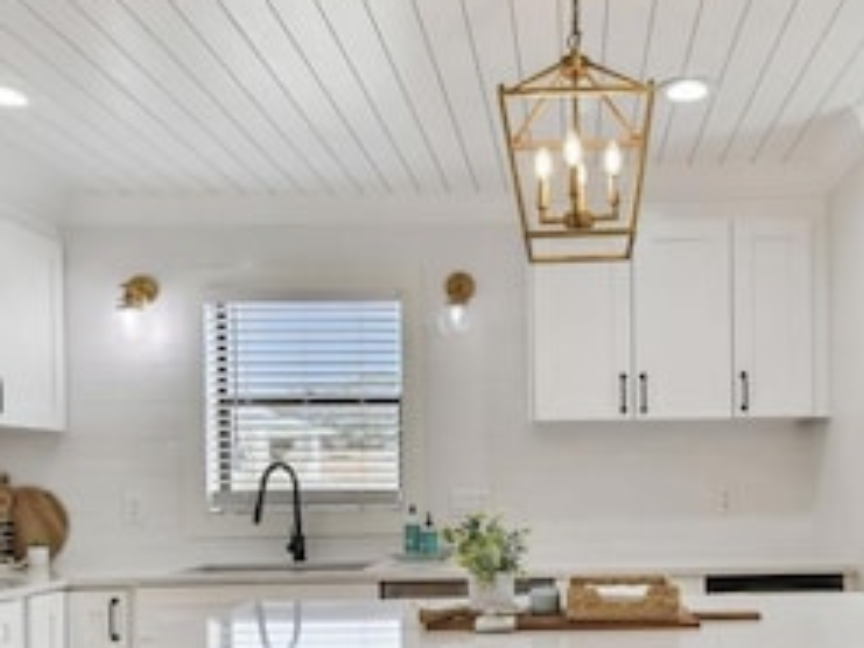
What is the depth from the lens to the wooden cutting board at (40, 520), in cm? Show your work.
Edges: (23, 484), (23, 556)
Real span across the line of sight ≈ 31.0 cm
Span in the image = 556 - 484 = 72 px
Focal length ≈ 1070 px
Distance = focal length × real span / span in the image = 1070 × 31.0 / 72 = 460.7 cm
